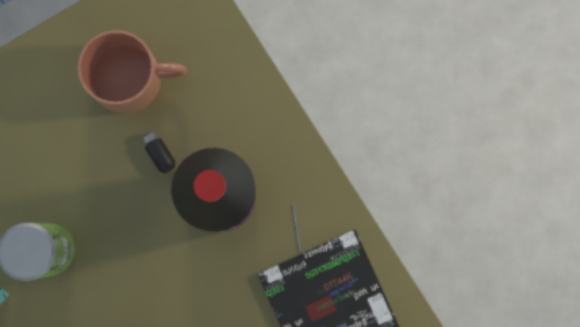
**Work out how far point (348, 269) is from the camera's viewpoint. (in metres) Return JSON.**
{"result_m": 1.20}

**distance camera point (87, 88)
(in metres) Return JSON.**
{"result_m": 1.13}

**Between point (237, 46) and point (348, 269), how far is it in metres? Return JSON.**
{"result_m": 0.33}

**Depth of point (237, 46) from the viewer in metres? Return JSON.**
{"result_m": 1.23}

